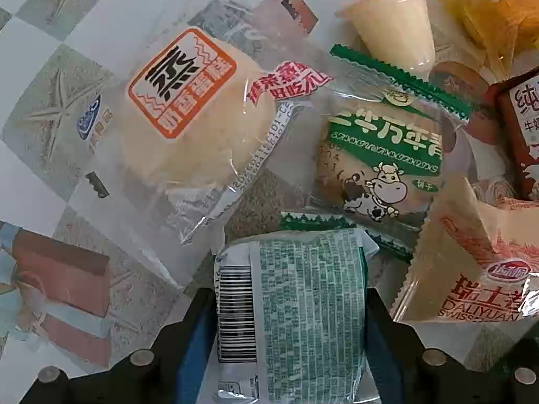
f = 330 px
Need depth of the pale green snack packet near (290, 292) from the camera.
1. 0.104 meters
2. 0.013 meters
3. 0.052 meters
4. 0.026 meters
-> 1
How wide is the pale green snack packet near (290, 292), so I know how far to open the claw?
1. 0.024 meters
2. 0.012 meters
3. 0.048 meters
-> 3
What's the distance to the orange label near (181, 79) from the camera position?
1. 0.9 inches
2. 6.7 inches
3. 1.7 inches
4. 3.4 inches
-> 4
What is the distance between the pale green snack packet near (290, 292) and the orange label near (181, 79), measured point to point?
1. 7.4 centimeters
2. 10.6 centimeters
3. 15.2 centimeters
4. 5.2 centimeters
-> 1
